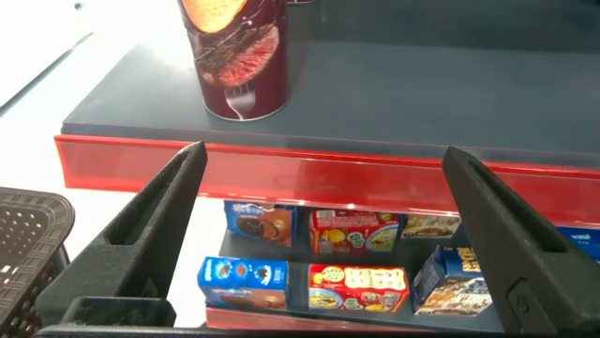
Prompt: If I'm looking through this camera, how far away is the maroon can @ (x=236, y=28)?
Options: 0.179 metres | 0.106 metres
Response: 0.179 metres

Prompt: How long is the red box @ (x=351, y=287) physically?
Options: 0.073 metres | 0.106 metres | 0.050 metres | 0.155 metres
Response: 0.155 metres

